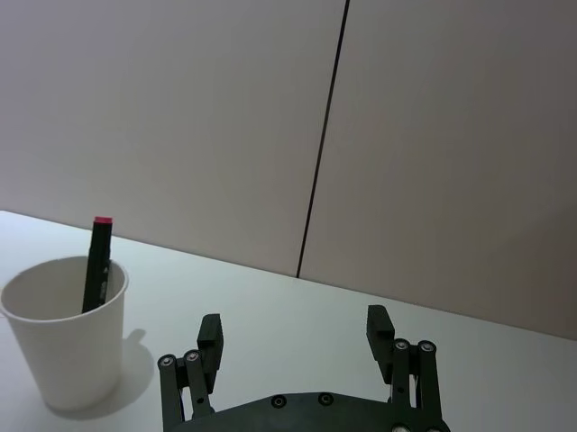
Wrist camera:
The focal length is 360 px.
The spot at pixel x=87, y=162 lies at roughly 0.519 m from the camera.
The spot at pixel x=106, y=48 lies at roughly 0.443 m from the camera.
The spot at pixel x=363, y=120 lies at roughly 0.422 m from the camera.
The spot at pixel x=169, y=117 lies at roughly 0.467 m from the camera.
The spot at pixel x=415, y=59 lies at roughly 0.384 m from the camera.
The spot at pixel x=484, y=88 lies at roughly 0.383 m from the camera.
